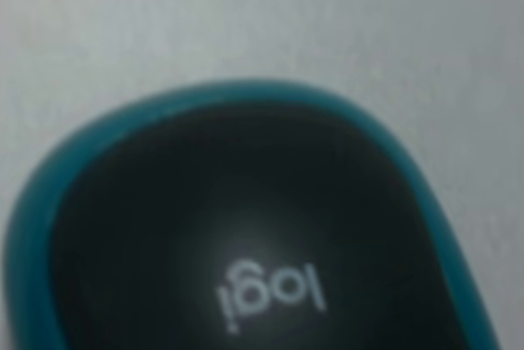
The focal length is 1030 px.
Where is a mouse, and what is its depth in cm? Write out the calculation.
Position in the image: (255, 347)
Endpoints: (7, 308), (484, 308)
Size in the image = 484 - 7 = 477 px
Real size ≈ 5.4 cm
Distance = focal length × real size / size in the image = 1030 × 5.4 / 477 = 11.7 cm
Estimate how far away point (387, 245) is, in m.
0.113
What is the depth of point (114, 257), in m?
0.111
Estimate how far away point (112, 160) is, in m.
0.118
